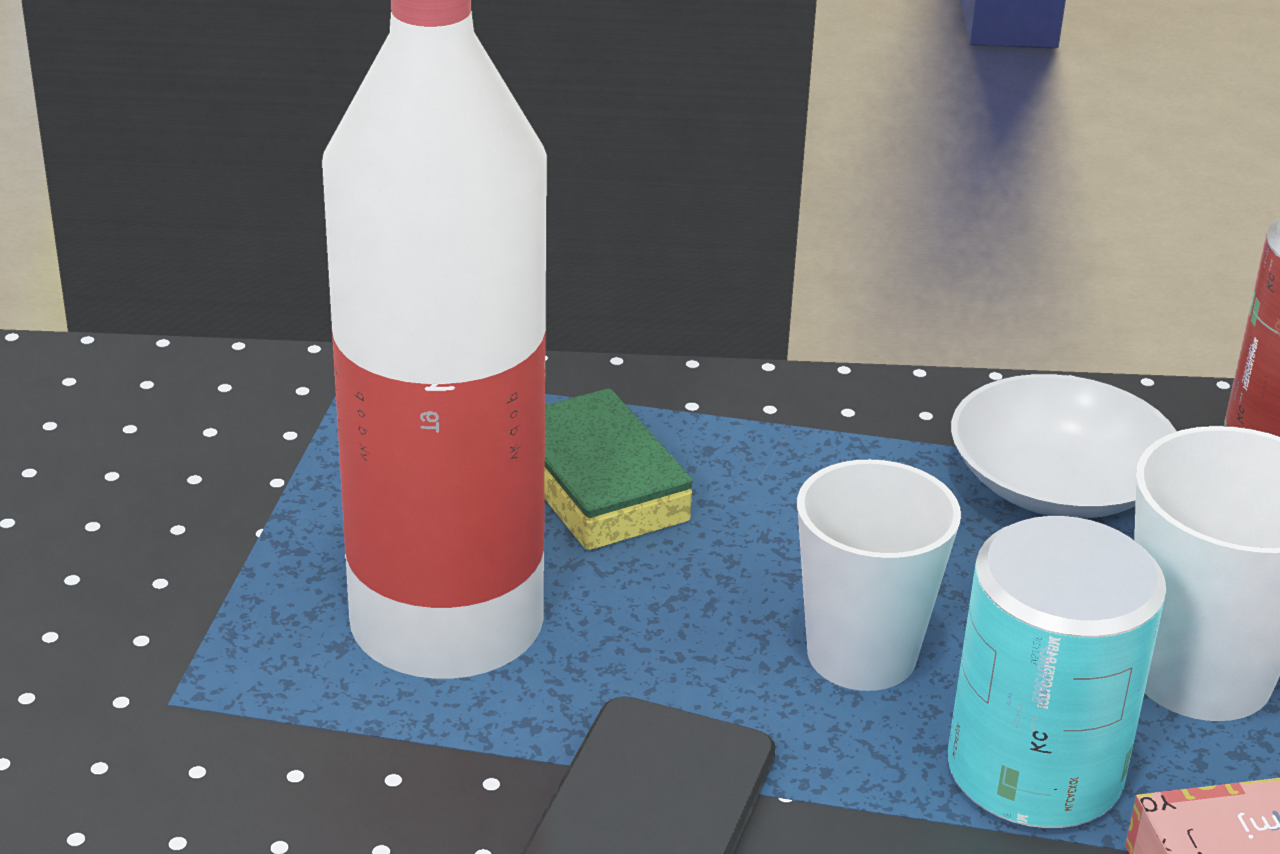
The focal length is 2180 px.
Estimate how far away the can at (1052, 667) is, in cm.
88.3
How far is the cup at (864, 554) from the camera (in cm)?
95.5
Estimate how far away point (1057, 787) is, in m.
0.873
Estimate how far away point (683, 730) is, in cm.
92.1
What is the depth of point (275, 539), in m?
1.034
